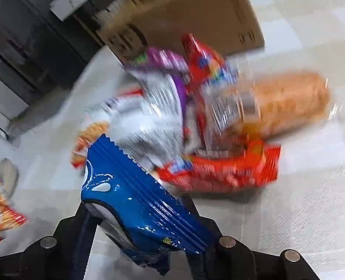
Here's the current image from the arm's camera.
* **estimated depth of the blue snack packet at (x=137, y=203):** 3.6in
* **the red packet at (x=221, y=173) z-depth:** 6.0in
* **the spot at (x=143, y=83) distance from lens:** 10.6in
